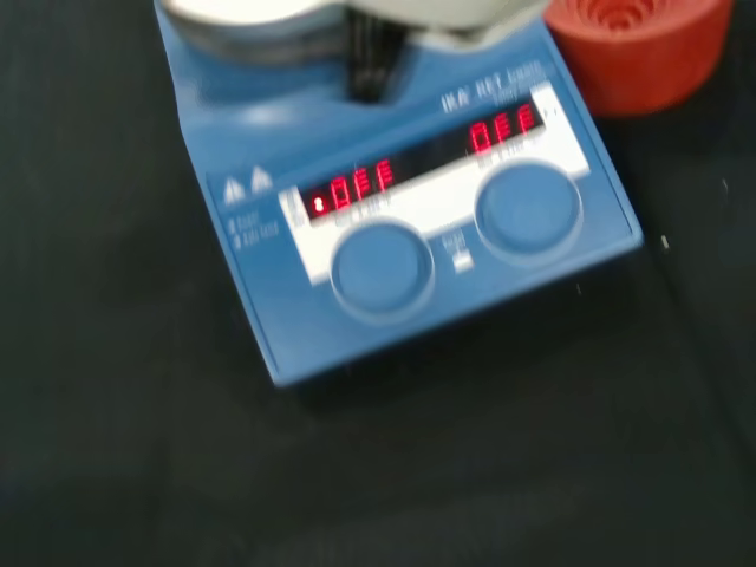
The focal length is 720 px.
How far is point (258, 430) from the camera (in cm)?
30.9
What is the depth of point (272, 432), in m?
0.31
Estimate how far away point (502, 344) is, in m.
0.30
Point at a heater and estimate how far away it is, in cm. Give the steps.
Pixel: (412, 236)
Edges: (205, 201), (563, 65)
Span in pixels = sqrt((563 - 205)^2 + (201 - 65)^2) = 383 px
Physical span: about 15.6 cm
Distance = focal length * physical span / span in pixels = 720 * 15.6 / 383 = 29.3 cm
